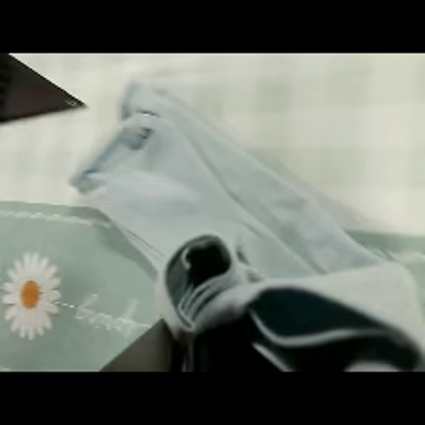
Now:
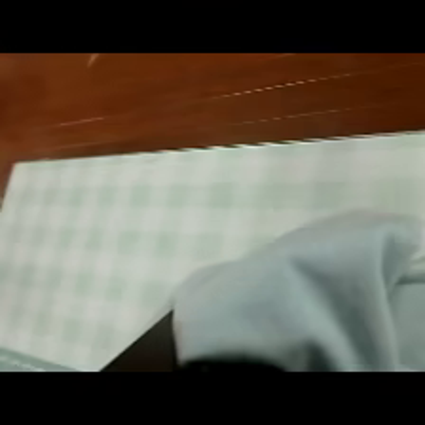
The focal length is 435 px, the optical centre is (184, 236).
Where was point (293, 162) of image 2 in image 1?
out of view
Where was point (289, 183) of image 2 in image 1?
out of view
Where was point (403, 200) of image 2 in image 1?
out of view
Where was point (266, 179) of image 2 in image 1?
out of view
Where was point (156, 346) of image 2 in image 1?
on the gripper
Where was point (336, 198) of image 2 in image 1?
out of view
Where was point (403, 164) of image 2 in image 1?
out of view
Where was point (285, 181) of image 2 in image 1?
out of view
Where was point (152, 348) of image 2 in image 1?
on the gripper
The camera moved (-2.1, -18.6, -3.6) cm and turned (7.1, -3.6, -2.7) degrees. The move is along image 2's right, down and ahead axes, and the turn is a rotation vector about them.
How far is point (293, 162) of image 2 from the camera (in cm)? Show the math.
In image 1: out of view, so can't triangulate
Estimated depth ≈ 59.3 cm
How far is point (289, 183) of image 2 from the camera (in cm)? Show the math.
In image 1: out of view, so can't triangulate
Estimated depth ≈ 58.8 cm
